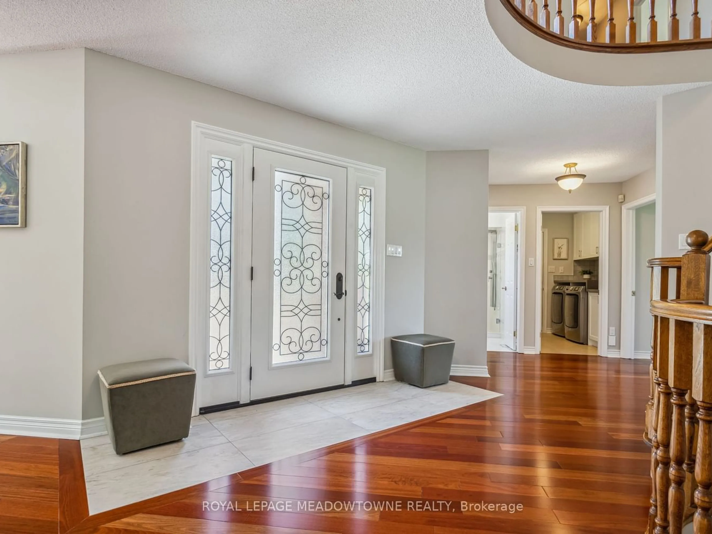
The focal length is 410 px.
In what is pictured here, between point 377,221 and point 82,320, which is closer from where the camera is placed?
point 82,320

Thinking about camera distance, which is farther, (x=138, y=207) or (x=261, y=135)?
(x=261, y=135)

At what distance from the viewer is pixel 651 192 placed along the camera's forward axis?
485cm

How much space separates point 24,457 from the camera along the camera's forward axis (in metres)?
2.30

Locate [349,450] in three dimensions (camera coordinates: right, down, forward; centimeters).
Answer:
(-4, 109, 245)

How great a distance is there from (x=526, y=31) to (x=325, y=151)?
179 centimetres

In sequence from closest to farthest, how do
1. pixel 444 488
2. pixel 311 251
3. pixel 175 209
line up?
pixel 444 488 < pixel 175 209 < pixel 311 251

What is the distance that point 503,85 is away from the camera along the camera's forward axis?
9.62 feet

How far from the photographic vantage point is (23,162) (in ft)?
8.61

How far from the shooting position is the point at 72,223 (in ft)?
8.50

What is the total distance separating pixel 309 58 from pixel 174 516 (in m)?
2.58

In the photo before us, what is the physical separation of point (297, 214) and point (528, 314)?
150 inches

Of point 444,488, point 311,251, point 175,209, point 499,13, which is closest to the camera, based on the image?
point 444,488

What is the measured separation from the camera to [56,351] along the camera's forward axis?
2609 mm

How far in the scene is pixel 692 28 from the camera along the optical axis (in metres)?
2.75

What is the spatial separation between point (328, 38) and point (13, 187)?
218cm

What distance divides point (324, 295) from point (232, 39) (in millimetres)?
2072

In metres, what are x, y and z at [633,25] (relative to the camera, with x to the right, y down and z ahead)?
(1.91, -1.66, 2.82)

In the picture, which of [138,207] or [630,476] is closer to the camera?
[630,476]

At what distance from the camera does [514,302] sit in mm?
5830

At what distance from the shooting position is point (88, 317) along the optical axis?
258cm

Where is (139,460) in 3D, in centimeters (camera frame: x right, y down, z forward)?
(-119, 107, 230)

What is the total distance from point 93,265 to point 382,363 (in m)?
2.61
